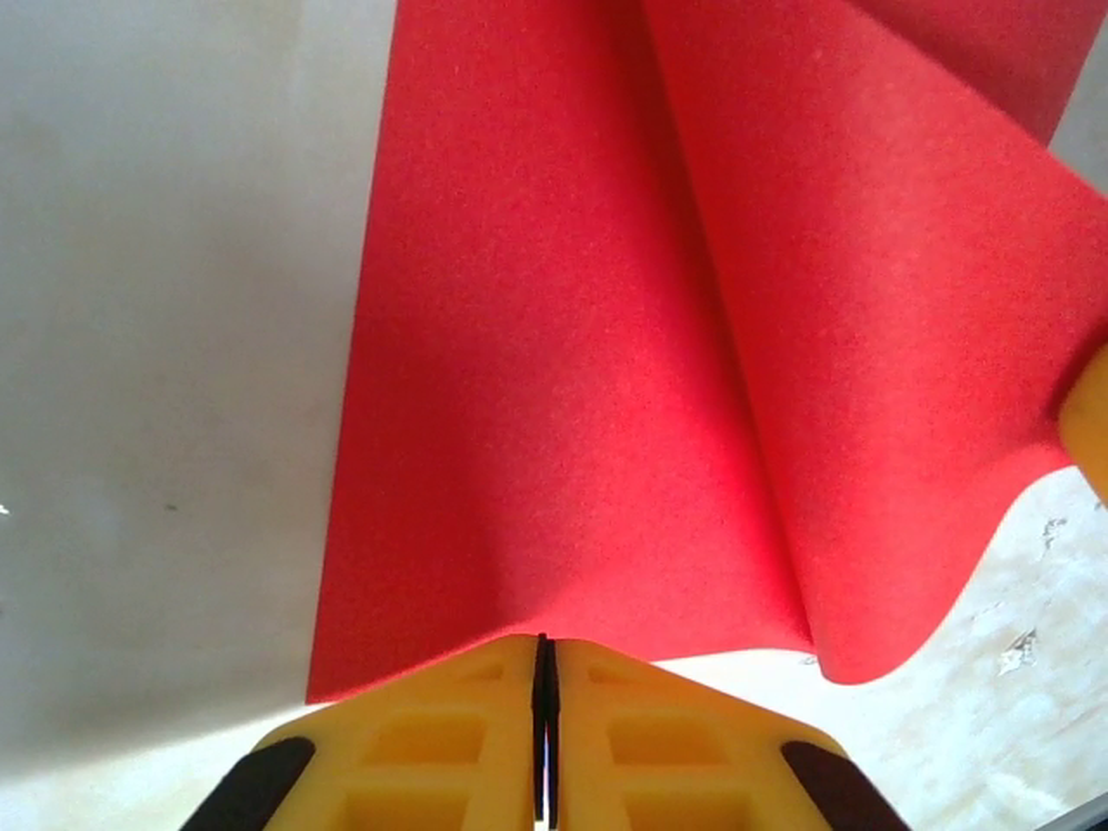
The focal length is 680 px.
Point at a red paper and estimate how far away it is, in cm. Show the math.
Pixel: (733, 302)
Endpoints: (352, 349), (1082, 349)
Size in the image = 1082 - 352 = 730 px
Actual size ≈ 8.7 cm
Distance from the camera = focal length × actual size / size in the image = 680 × 8.7 / 730 = 8.1 cm
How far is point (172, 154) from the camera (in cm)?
6.2
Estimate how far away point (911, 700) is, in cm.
16.3
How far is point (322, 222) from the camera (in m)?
0.069
